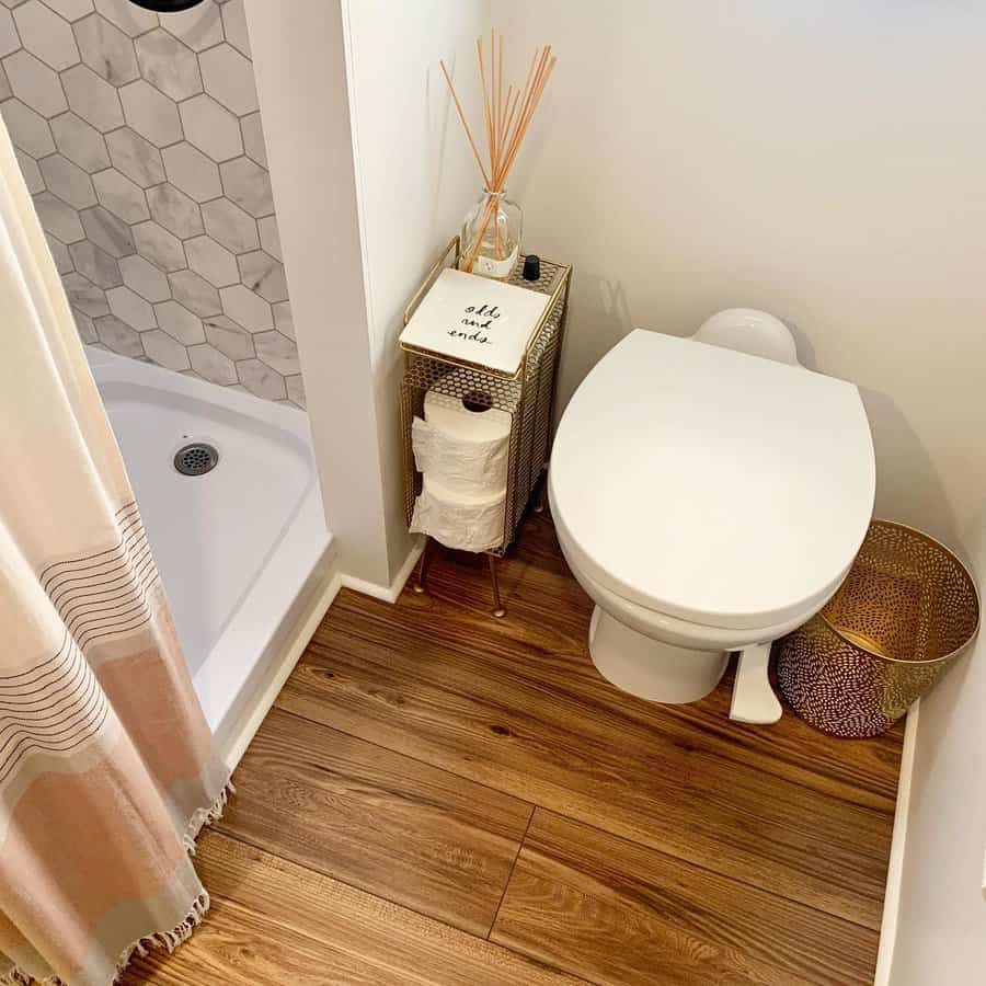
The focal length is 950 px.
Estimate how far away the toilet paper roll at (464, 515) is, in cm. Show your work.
Edges: (413, 509), (504, 524)
Physical size ≈ 13.8 cm
Size in pixels = √((504 − 413)² + (524 − 509)²) = 92 px
Depth = focal length × physical size ÷ size in pixels = 950 × 13.8 ÷ 92 = 142.5 cm
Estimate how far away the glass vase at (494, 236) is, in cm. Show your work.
Edges: (490, 194), (491, 278)
Physical size ≈ 11.9 cm
Size in pixels = √((491 − 490)² + (278 − 194)²) = 84 px
Depth = focal length × physical size ÷ size in pixels = 950 × 11.9 ÷ 84 = 134.6 cm
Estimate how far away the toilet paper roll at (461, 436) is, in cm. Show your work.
Edges: (461, 400), (461, 491)
Physical size ≈ 12.9 cm
Size in pixels = 491 − 400 = 91 px
Depth = focal length × physical size ÷ size in pixels = 950 × 12.9 ÷ 91 = 134.7 cm
